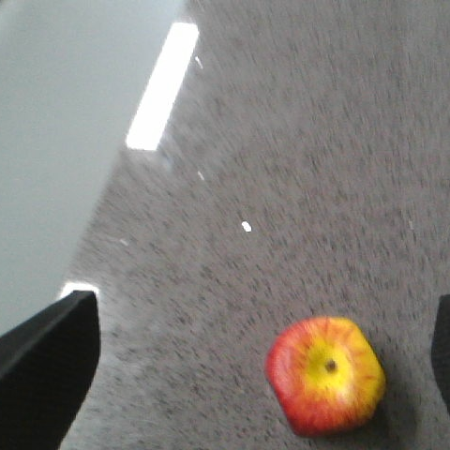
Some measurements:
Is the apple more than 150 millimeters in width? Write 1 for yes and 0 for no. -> 0
